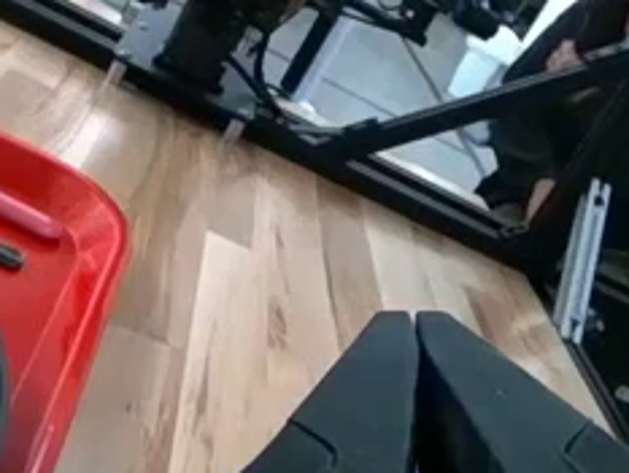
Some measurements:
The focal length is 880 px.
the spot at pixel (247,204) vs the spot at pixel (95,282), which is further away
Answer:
spot at pixel (247,204)
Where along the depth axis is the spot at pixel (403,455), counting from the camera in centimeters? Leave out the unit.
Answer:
6.9
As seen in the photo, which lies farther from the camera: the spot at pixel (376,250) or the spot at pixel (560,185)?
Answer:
spot at pixel (560,185)
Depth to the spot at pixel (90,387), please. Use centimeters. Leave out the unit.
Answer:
38.6
